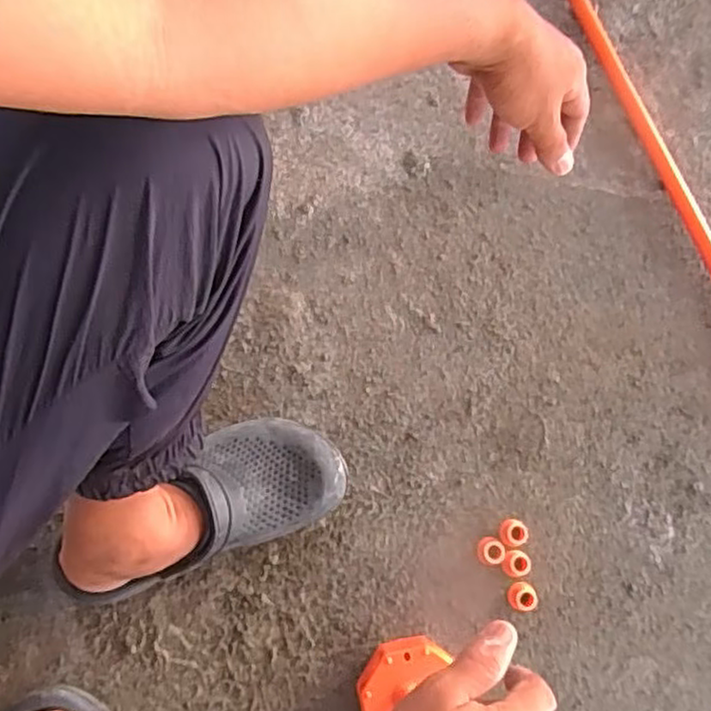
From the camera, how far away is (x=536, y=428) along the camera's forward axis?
2.427ft

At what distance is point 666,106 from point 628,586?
1.858 ft

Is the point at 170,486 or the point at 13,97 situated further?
the point at 170,486

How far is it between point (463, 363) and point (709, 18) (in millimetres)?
563

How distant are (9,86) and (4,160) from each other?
0.080m

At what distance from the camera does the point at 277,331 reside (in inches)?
29.85

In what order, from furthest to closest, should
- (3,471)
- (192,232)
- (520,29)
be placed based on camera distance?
(520,29), (3,471), (192,232)

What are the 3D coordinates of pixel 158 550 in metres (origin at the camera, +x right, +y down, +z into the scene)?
(-0.171, 0.169, 0.597)

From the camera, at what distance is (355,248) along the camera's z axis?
2.583 ft

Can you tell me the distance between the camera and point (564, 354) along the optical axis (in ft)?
2.500

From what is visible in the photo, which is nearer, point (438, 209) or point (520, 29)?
point (520, 29)

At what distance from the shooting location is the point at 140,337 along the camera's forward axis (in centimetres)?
32.2

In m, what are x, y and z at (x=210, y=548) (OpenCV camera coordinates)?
(-0.131, 0.175, 0.625)

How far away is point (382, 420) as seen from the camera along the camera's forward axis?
0.736m

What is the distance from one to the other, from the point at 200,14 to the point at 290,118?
0.599m

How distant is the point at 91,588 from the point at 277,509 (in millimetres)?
183

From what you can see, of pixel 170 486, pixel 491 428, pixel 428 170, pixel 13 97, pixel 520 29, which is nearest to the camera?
pixel 13 97

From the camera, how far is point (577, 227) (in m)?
0.802

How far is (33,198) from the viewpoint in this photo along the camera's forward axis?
0.283m

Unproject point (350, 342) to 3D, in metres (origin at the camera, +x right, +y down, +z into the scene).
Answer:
(-0.005, -0.015, 0.761)

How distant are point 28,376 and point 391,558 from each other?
18.58 inches

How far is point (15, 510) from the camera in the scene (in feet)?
1.228

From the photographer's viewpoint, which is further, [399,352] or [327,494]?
[399,352]
